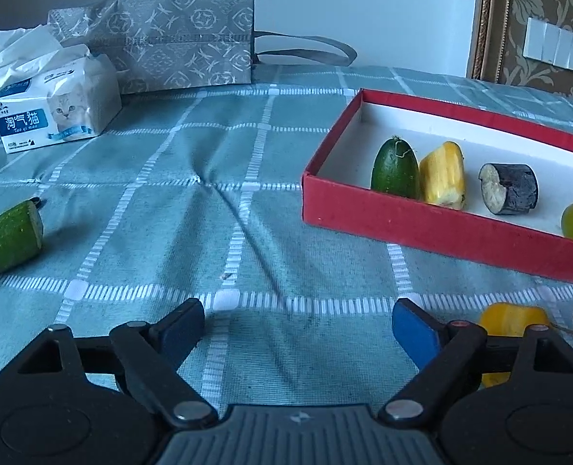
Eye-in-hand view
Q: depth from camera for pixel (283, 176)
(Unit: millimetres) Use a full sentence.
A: Measured from the camera, pixel (283, 176) is 265 mm away.
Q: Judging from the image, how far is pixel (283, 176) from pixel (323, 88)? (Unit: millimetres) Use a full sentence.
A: The Euclidean distance from pixel (283, 176) to pixel (323, 88) measures 212 mm.
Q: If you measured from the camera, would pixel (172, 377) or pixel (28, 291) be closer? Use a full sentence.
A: Pixel (172, 377) and pixel (28, 291) differ in depth, and the closer of them is pixel (172, 377).
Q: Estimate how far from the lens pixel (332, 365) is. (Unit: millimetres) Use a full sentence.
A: In camera coordinates, pixel (332, 365) has a depth of 146 mm.
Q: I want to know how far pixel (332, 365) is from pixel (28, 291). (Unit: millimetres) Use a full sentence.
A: distance from pixel (332, 365) to pixel (28, 291) is roughly 175 mm
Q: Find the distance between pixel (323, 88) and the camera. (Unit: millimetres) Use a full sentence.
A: The depth of pixel (323, 88) is 421 mm.
